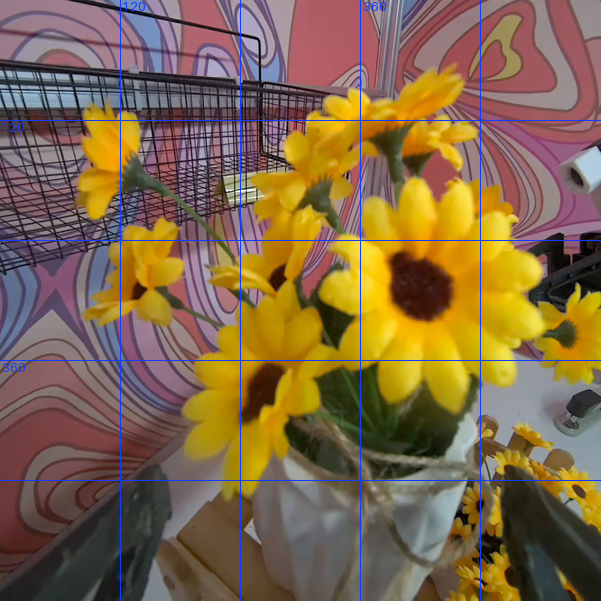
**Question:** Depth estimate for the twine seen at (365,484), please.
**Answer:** 9.3 centimeters.

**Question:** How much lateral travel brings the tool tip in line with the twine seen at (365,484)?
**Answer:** 1.0 centimeters right.

